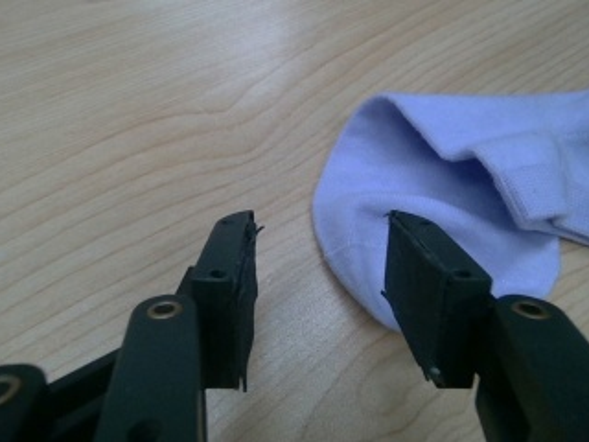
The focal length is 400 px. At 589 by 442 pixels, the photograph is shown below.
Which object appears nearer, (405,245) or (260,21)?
(405,245)

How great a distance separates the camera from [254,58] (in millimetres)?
183

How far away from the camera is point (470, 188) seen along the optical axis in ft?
0.455

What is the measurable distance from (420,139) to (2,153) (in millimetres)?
159

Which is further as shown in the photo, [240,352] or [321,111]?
[321,111]

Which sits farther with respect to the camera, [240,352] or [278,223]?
[278,223]

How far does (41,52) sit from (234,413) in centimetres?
18.1

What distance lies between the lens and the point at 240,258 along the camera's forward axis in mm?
83

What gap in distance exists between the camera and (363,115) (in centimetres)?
14.8

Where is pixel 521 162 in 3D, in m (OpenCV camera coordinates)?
(0.068, -0.017, 0.122)

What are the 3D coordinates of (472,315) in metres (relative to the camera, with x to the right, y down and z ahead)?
(0.032, 0.017, 0.072)

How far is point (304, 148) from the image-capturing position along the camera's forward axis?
0.156 meters

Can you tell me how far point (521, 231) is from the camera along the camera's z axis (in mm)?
132

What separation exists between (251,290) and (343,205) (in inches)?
1.96

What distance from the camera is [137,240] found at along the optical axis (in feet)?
0.437

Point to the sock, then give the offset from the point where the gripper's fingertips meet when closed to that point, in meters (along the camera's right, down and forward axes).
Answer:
(442, 175), offset (0.046, -0.023, 0.028)

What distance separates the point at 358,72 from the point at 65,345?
6.10 inches

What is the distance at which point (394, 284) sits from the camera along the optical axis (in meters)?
0.095
